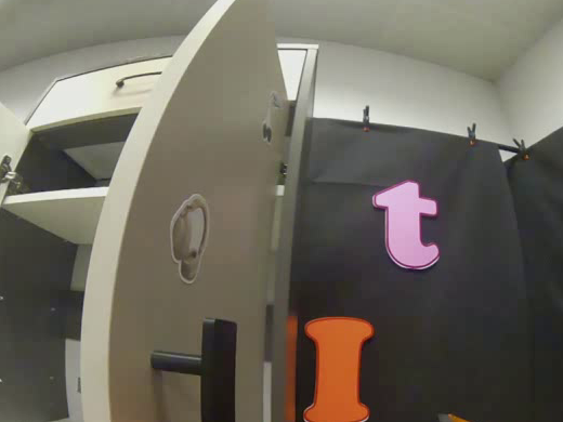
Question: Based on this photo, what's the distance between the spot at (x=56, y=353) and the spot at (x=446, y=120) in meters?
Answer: Taking depth into account, the spot at (x=56, y=353) and the spot at (x=446, y=120) are 2.006 m apart.

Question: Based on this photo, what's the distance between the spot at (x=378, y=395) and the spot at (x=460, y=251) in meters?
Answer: Taking depth into account, the spot at (x=378, y=395) and the spot at (x=460, y=251) are 0.487 m apart.

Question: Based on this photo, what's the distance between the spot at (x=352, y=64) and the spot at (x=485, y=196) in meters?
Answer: Taking depth into account, the spot at (x=352, y=64) and the spot at (x=485, y=196) are 1.414 m apart.

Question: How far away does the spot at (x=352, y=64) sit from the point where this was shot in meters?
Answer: The distance from the camera to the spot at (x=352, y=64) comes out to 1.940 m.

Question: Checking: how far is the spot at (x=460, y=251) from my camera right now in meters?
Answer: From the lens, the spot at (x=460, y=251) is about 0.843 m away.

